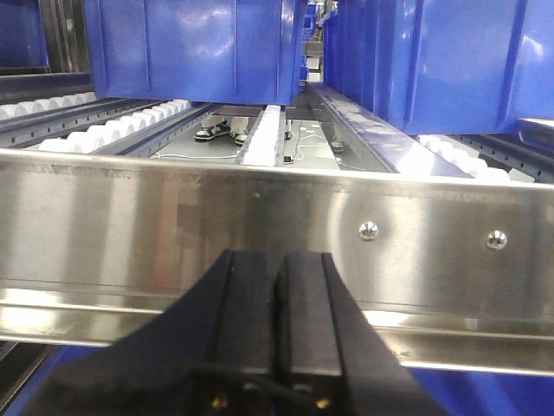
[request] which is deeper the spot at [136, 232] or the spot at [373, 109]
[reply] The spot at [373, 109]
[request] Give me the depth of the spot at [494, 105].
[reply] 44.1 cm
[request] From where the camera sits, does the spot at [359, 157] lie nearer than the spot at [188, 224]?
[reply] Nope
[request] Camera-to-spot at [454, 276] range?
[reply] 20.3 cm
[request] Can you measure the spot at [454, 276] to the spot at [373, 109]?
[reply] 33.3 cm
